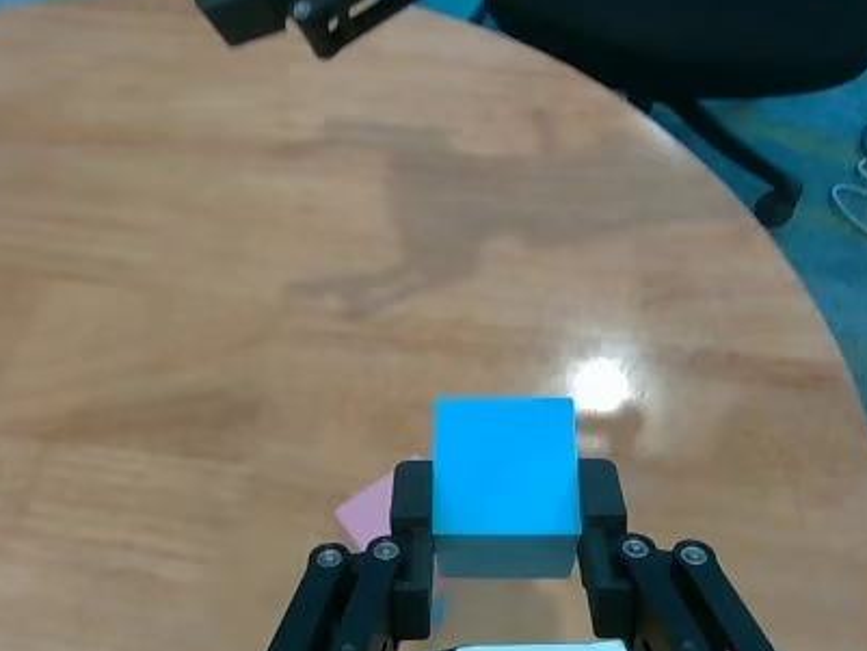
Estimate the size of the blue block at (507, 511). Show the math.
Physical span ≈ 3.7 cm
Endpoints: (507, 399), (507, 576)
Apparent span = 576 - 399 = 177 px
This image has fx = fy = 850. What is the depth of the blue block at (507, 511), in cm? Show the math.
Depth = focal length · physical span / apparent span = 850 · 3.7 / 177 = 17.8 cm
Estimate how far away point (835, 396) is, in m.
0.340
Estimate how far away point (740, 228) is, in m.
0.397
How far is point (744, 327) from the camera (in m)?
0.360
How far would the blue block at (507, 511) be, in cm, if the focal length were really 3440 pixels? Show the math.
Depth = focal length · physical span / apparent span = 3440 · 3.7 / 177 = 71.9 cm
